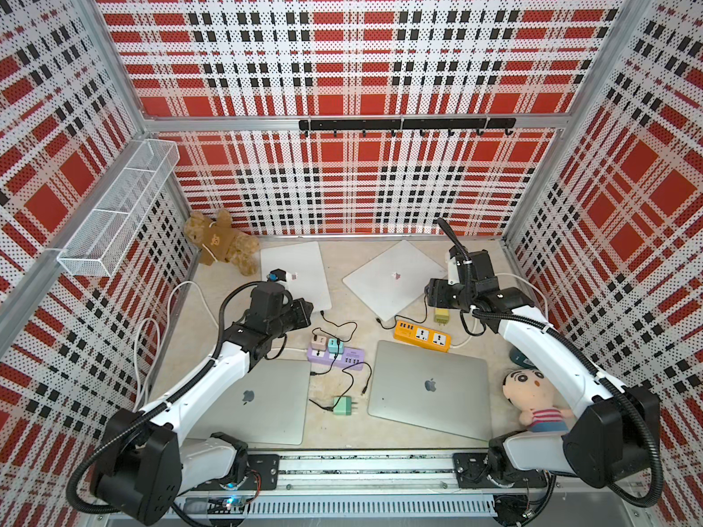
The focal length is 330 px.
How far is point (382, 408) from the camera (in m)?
0.834
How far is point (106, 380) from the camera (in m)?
0.785
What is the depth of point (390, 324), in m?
1.004
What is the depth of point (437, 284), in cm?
74.9
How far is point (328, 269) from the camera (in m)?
1.140
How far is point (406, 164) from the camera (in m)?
1.053
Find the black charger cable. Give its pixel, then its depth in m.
(347, 368), 0.879 m
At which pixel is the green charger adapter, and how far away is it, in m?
(345, 405), 0.828 m
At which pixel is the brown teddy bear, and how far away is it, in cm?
(217, 239), 111.7 cm
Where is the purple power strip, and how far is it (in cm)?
(349, 357), 90.2 cm
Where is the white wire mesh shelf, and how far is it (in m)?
(105, 231), 0.725 m
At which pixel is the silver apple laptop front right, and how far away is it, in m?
(433, 389), 0.862 m
